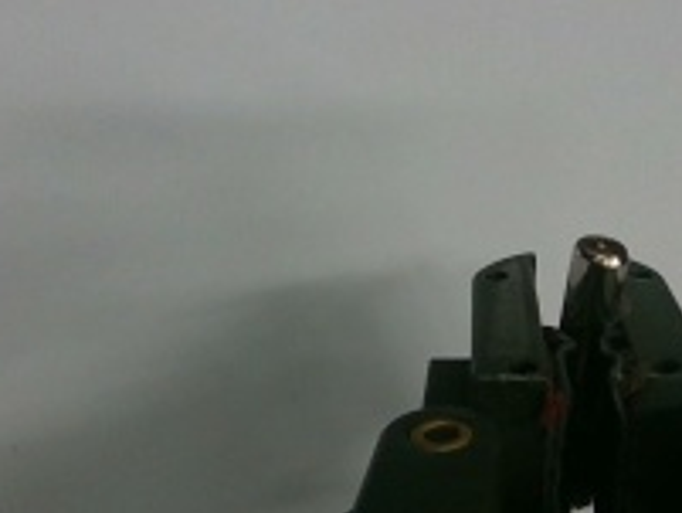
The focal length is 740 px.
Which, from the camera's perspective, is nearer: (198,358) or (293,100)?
(198,358)

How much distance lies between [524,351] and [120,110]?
0.291 feet

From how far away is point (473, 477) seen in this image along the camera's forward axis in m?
0.06

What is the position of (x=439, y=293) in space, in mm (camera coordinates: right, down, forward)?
(19, 7, 139)

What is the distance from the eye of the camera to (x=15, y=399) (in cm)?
11.1

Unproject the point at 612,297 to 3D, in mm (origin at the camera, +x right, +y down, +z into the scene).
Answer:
(31, 5, 79)

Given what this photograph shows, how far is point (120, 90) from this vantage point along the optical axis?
0.456 ft

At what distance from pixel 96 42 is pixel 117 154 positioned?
2.3 centimetres

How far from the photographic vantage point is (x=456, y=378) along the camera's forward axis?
85mm

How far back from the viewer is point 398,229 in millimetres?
142

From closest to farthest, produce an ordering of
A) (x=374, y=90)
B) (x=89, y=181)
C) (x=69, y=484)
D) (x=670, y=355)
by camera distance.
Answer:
(x=670, y=355) → (x=69, y=484) → (x=89, y=181) → (x=374, y=90)

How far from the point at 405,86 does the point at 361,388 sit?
0.07m

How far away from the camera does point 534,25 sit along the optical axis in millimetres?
183

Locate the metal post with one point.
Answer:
[598,253]

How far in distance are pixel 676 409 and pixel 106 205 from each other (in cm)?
9.5

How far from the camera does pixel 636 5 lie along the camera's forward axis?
0.664ft

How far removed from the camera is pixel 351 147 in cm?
14.8

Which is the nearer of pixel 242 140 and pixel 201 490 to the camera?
pixel 201 490
